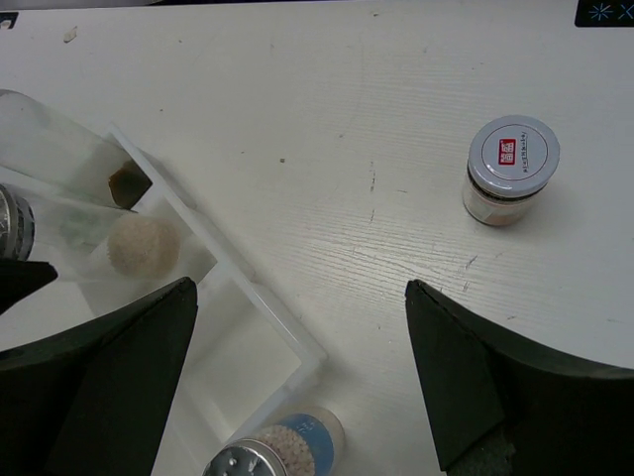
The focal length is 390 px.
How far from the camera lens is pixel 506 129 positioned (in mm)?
289

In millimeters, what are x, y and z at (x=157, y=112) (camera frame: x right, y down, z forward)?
(-221, -181, 531)

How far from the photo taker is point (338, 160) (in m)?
0.431

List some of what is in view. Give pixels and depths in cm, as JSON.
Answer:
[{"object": "white-lidded jar", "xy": [509, 169], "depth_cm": 28.2}]

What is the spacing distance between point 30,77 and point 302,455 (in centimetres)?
72.9

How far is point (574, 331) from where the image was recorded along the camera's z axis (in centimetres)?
32.8

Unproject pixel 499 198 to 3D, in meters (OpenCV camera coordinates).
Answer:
(0.141, -0.035, 0.299)

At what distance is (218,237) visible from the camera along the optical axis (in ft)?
1.398

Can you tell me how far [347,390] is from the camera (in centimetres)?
37.5

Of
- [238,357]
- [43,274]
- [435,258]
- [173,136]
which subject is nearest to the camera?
[43,274]

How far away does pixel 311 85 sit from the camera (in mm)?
464

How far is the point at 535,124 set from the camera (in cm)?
28.3

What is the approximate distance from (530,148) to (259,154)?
29.4 cm

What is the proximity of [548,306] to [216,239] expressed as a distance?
1.056 feet

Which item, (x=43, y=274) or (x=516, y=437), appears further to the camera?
(x=43, y=274)

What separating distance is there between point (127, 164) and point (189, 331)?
0.376 m

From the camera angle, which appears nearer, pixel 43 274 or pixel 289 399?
pixel 43 274

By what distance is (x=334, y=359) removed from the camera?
0.386m
